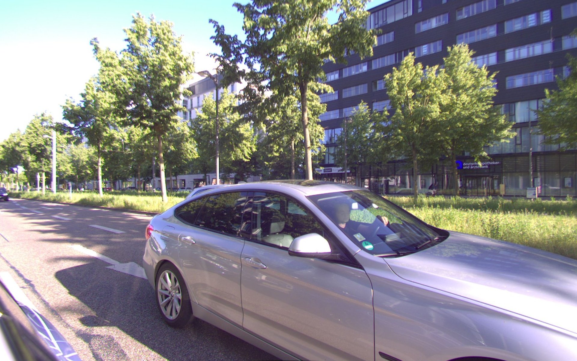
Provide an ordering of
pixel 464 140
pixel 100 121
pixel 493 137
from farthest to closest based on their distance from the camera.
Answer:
pixel 493 137 > pixel 464 140 > pixel 100 121

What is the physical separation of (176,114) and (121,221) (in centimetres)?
610

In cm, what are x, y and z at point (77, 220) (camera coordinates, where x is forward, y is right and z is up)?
(1356, -937, -180)

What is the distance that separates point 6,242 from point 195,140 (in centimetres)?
2368

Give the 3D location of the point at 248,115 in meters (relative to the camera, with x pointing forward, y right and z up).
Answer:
(11.69, -1.37, 2.43)

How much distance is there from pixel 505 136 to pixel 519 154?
1068 cm

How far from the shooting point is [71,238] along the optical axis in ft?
29.0

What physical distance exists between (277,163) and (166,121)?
22407mm

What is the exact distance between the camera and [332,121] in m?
51.9

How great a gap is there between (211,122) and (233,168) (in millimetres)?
14084

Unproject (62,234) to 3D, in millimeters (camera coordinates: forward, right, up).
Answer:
(9549, -7063, -1703)

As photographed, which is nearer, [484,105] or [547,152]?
[484,105]

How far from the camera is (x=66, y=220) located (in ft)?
45.2

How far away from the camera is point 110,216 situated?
609 inches

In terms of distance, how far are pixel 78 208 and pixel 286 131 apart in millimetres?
16210

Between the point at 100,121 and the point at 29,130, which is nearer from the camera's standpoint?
the point at 100,121

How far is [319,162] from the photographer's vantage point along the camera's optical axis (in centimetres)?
3864

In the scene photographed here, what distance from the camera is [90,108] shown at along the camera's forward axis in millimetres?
22153

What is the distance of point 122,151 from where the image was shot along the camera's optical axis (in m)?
45.0

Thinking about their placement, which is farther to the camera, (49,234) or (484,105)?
(484,105)

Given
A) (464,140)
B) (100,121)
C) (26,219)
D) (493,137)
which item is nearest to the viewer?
(26,219)

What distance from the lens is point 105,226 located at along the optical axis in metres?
11.2

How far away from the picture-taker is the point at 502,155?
35911 millimetres
